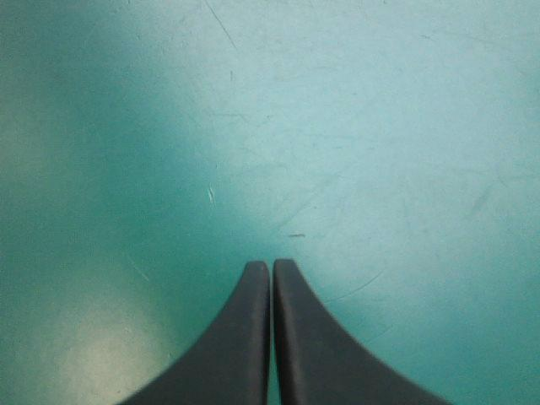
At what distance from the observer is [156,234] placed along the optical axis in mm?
227

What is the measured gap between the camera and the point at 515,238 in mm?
223

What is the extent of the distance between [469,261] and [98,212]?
20.1cm

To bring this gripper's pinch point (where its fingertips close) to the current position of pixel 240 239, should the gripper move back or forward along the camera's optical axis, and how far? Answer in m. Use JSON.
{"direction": "forward", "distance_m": 0.106}

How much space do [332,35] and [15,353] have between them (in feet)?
0.798

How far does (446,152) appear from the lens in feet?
0.757

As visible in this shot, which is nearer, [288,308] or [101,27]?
[288,308]

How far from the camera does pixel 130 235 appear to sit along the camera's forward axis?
0.746 feet

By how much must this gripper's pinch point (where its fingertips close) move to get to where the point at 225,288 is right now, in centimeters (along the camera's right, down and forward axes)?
(-2.3, 2.5, 10.2)

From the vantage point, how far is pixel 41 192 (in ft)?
0.761

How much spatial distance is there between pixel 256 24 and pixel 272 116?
5.6cm

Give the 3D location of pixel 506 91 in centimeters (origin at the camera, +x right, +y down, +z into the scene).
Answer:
(13.3, -5.0, 23.5)

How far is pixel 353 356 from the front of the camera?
0.071 m

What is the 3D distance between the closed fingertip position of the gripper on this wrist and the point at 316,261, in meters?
0.107

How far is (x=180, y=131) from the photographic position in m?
0.236

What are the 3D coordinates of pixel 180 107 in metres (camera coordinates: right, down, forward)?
(-0.049, -0.042, 0.238)

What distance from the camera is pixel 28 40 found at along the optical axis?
0.246 metres

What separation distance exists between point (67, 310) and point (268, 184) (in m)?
0.125

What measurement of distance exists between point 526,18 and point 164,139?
218mm

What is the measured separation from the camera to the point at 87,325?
22.0 centimetres

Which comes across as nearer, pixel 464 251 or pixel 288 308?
pixel 288 308

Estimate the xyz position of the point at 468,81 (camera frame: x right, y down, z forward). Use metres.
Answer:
(0.113, -0.056, 0.236)

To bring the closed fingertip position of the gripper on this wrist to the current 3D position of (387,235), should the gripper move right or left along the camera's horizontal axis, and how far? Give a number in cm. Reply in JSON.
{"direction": "right", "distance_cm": 6.3}

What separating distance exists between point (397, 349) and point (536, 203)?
0.353ft
